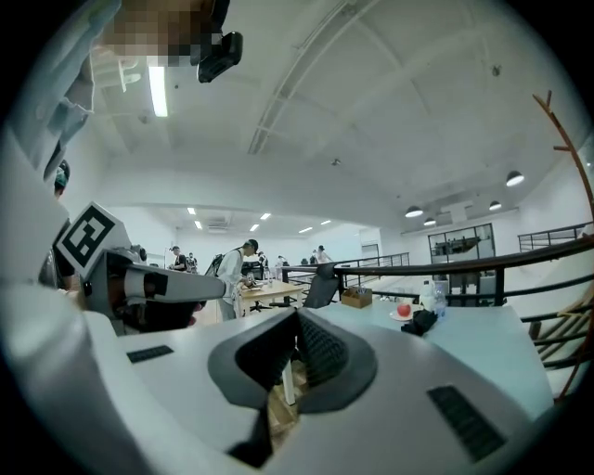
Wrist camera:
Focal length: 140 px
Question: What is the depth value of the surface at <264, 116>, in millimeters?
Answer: ~1758 mm.

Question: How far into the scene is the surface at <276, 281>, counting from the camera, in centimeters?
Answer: ~246.9 cm.

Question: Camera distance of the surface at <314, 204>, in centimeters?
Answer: ~335.6 cm.

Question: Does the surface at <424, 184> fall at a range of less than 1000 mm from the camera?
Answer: No.

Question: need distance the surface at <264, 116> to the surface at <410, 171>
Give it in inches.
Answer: ~158.2 in.

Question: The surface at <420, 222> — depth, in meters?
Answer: ~5.164 m.

